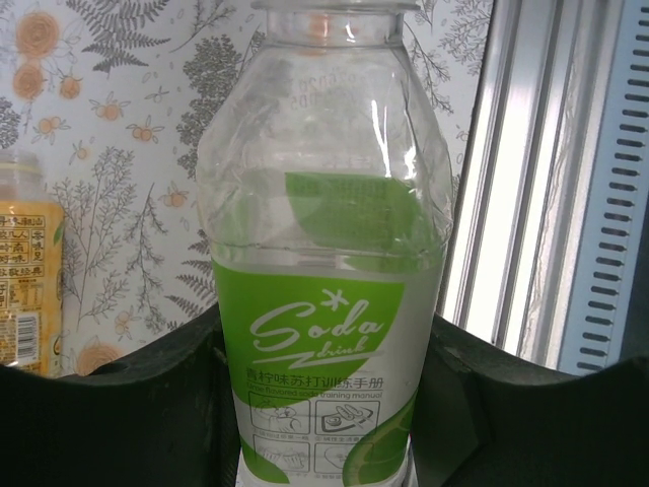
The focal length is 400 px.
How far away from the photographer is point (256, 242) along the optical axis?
0.251 feet

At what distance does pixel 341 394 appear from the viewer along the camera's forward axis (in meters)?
0.091

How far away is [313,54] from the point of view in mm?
72

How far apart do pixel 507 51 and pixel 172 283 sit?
31.8 cm

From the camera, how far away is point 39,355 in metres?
0.288

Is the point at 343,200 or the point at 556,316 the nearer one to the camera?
the point at 343,200

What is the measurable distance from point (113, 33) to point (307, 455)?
36.9 cm

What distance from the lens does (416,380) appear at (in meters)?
0.097

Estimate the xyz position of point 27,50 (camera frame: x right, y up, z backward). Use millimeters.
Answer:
(-253, 167, -339)

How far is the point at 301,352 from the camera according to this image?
86mm

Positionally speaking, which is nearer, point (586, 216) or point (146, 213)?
point (586, 216)

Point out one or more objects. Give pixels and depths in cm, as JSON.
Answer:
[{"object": "green-labelled soda bottle", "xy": [325, 304], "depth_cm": 8.0}, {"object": "aluminium rail", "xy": [517, 203], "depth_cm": 29.6}]

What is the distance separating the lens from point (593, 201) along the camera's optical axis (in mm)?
290

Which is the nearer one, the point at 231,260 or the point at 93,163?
the point at 231,260

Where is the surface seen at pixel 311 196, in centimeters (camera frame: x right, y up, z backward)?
(-0.2, 0.9, -7.4)

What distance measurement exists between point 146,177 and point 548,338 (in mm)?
337

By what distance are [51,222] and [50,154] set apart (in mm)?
75

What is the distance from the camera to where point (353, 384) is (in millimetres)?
90
